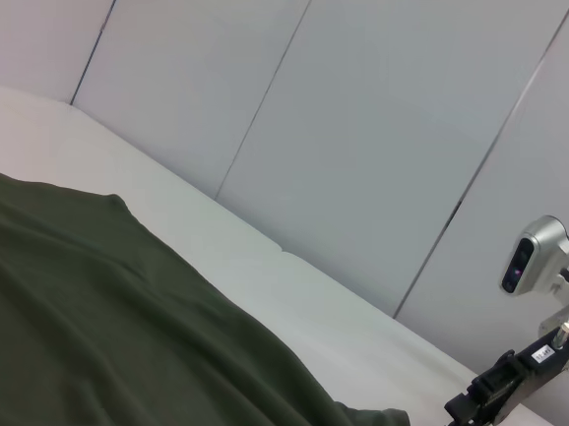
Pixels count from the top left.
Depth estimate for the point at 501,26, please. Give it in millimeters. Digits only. 868
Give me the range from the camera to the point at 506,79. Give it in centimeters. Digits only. 86.4
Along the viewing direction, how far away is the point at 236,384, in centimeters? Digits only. 47.0
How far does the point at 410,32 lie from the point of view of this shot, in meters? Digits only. 0.924
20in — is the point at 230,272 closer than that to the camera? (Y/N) N.
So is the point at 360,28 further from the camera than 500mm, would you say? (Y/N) Y.
